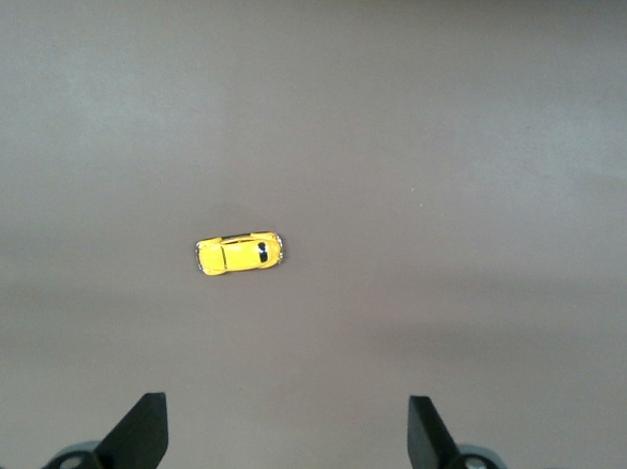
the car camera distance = 20.7 inches.
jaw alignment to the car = Left: 4.2 inches, then up: 0.6 inches.
